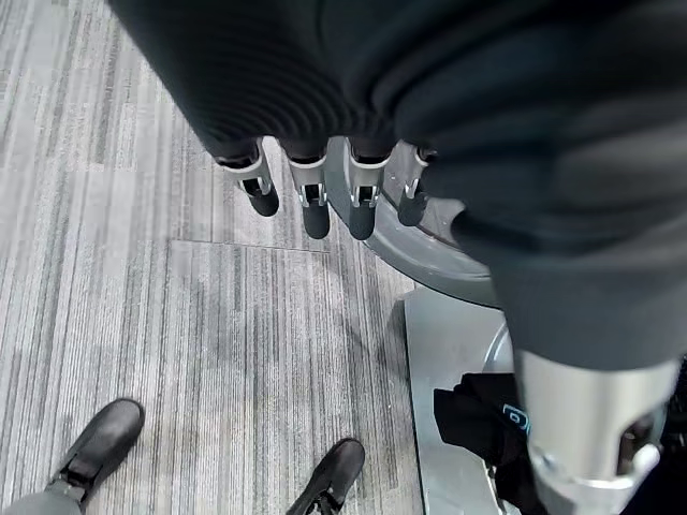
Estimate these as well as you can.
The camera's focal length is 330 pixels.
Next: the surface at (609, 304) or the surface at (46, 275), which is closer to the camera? the surface at (609, 304)
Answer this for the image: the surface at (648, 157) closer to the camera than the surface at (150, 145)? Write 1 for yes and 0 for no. 1
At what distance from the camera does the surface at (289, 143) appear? 88 mm
